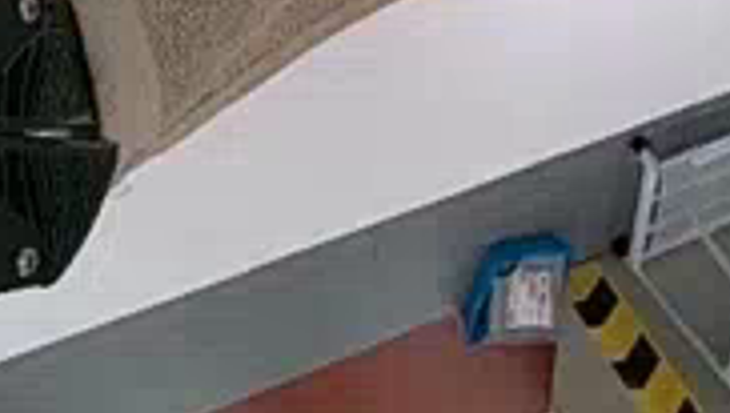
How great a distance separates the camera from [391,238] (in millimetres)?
1932

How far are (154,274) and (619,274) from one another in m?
1.976

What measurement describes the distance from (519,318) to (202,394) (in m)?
0.769

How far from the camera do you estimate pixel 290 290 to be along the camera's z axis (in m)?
1.930

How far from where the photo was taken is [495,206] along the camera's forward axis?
1.992 m

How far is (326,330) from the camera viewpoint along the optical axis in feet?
6.896

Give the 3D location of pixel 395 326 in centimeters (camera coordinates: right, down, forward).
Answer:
(7.8, 29.6, 220.9)

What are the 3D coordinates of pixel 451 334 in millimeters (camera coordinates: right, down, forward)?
(231, 336, 2341)

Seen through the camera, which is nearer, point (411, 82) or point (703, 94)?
point (411, 82)

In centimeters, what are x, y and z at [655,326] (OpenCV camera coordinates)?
(73.0, 30.0, 218.2)

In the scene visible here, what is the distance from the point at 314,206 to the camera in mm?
481

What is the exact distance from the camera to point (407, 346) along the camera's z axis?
2.301 metres

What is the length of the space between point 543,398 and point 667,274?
0.791 m

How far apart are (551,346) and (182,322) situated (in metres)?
1.212

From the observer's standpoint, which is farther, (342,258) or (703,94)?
(342,258)

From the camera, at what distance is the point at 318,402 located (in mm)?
2330

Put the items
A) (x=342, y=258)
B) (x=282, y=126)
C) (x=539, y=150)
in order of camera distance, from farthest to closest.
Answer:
(x=342, y=258), (x=539, y=150), (x=282, y=126)

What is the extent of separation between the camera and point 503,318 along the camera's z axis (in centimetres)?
211.5

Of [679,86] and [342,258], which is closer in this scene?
[679,86]

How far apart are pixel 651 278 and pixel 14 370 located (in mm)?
1519

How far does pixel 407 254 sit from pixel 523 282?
1.000 ft

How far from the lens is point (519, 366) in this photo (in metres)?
2.644

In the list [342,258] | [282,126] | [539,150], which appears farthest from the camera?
[342,258]
